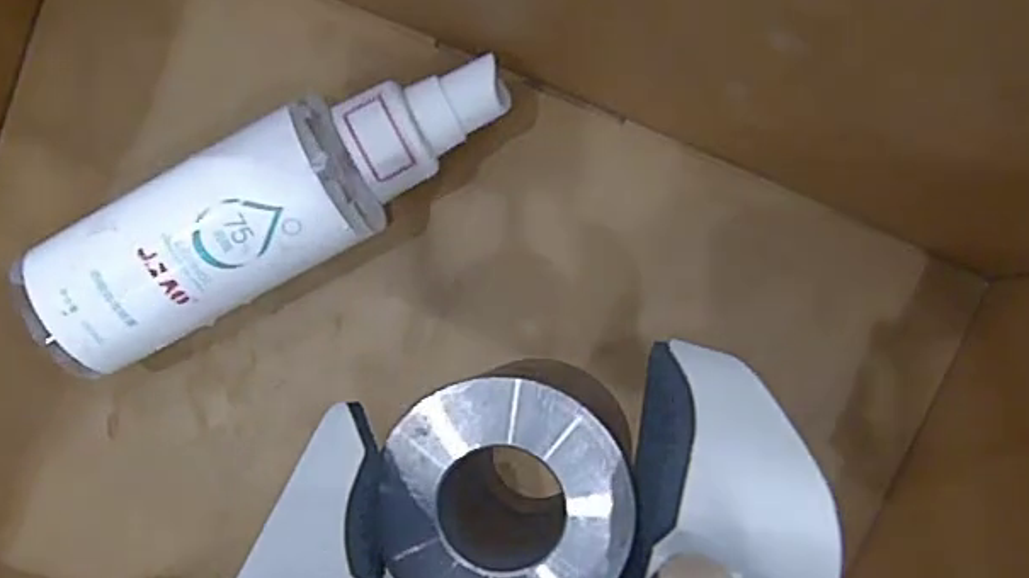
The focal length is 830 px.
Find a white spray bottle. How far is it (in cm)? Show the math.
Pixel: (301, 184)
Opposite edges: (32, 331), (498, 77)
Apparent size = sqrt((498 - 32)^2 + (331 - 77)^2) = 531 px
Physical size: about 13.7 cm
Distance = focal length * physical size / apparent size = 830 * 13.7 / 531 = 21.4 cm
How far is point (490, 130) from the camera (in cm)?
23.7
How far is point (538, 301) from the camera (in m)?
0.242
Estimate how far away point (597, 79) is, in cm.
20.6
